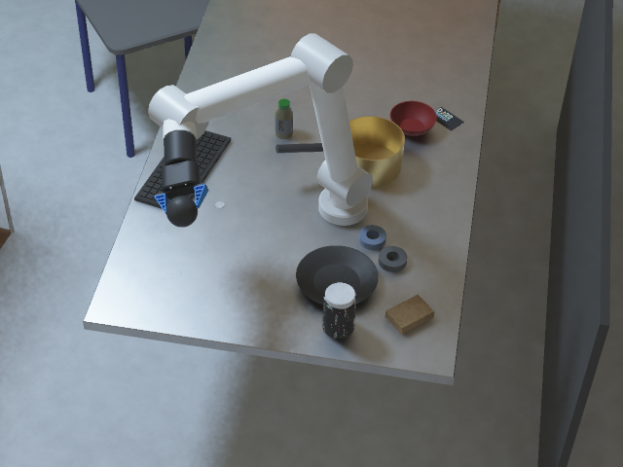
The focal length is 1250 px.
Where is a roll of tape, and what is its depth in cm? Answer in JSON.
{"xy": [390, 264], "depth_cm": 298.7}
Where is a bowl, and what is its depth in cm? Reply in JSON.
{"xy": [414, 117], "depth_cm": 338.0}
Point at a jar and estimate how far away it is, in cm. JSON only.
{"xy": [339, 310], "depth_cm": 277.3}
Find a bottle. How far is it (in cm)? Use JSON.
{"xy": [283, 120], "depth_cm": 326.8}
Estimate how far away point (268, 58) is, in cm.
355.2
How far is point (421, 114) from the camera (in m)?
3.375
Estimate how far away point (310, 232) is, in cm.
308.1
